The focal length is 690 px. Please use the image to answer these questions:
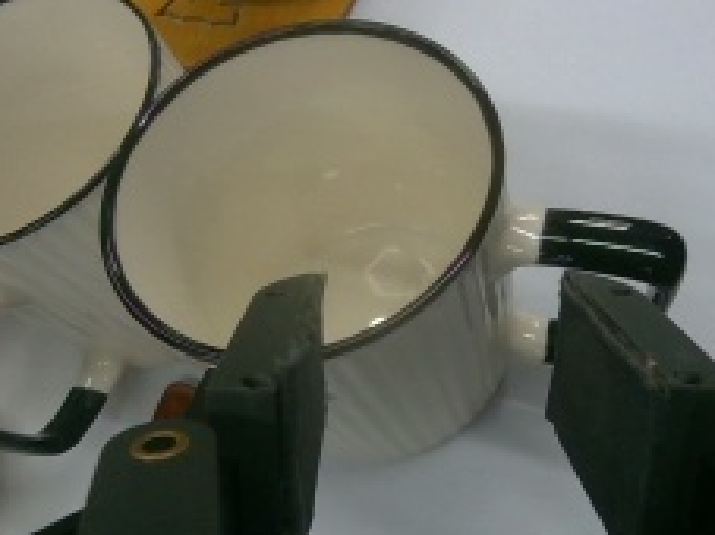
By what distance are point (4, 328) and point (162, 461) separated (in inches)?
9.17

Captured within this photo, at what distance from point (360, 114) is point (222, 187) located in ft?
0.140

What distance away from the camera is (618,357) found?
0.079m

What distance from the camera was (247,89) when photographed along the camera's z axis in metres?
0.175

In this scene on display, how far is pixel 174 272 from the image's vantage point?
0.563 feet

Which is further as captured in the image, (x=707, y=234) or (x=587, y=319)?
(x=707, y=234)

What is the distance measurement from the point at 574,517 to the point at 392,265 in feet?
0.314

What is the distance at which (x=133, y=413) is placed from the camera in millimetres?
240

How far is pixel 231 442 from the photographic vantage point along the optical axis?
7.6 cm

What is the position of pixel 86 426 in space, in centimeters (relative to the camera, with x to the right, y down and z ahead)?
(-8.4, 5.0, 21.5)

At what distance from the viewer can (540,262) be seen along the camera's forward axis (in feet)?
0.463

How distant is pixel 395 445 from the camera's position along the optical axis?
0.620 ft

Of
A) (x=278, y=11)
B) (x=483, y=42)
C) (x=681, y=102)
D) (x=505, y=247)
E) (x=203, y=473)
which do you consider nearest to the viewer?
(x=203, y=473)

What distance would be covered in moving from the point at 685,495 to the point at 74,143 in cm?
23.0

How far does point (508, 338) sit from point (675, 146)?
102mm

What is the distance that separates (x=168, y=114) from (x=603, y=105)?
0.161m

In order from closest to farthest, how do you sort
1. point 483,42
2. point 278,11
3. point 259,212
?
point 259,212 → point 483,42 → point 278,11

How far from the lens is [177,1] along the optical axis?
1.079 feet

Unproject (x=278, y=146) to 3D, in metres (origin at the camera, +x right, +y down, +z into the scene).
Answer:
(-0.022, -0.034, 0.194)

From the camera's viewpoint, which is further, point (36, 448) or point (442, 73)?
point (36, 448)

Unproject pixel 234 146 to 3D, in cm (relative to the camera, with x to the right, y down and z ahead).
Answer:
(-3.3, -3.3, 18.5)

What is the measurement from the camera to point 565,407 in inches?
3.71

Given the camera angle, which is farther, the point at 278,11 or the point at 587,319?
the point at 278,11
